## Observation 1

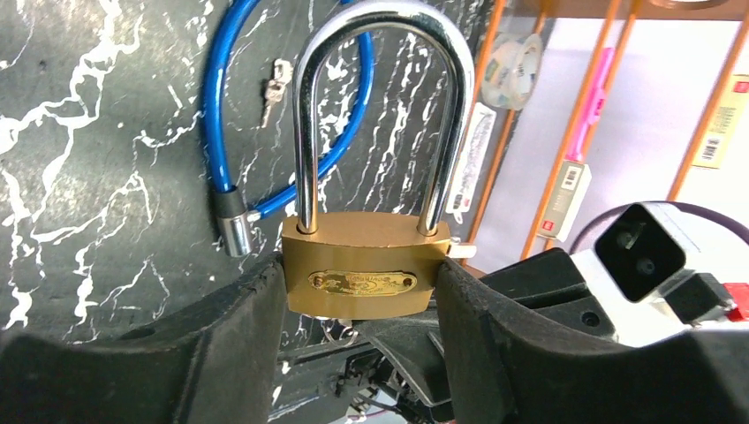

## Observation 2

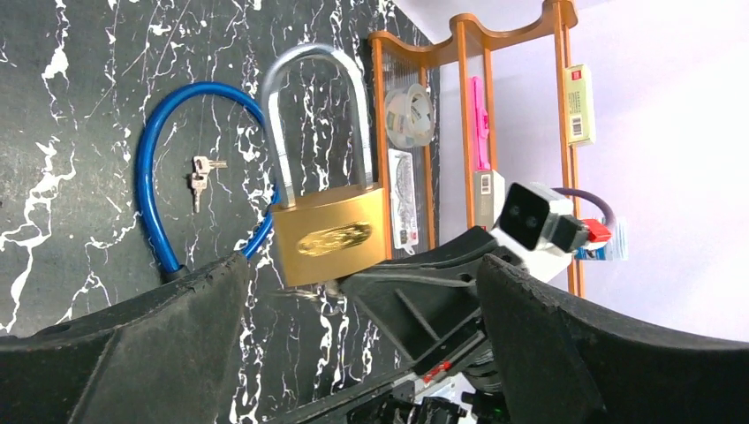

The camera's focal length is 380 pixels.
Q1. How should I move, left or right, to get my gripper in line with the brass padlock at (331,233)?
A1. left

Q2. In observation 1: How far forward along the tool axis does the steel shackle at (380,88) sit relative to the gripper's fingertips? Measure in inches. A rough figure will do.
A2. 12 inches

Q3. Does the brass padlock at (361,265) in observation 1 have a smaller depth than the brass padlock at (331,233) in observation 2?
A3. yes

